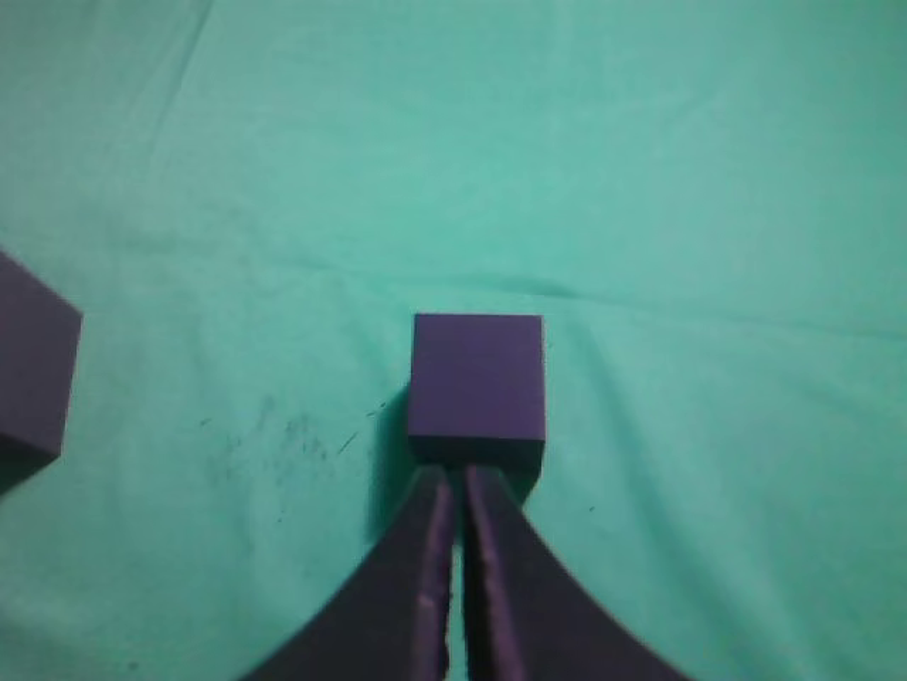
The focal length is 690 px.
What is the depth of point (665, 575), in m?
0.289
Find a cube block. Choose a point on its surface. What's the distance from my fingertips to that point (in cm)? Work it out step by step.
Where the fingertips would meet: at (450, 461), depth ≈ 12.1 cm
Cube block: at (478, 376), depth ≈ 27.8 cm
Forward = object depth - fingertip depth = 27.8 - 12.1 = 15.7 cm
Right of the fingertips ≈ 1.0 cm
Down from the fingertips ≈ -0.1 cm
Distance = √(forward² + right² + down²) = √(15.7² + 1.0² + (-0.1)²) = 15.7 cm
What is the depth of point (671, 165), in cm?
38.5
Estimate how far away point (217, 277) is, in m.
0.372
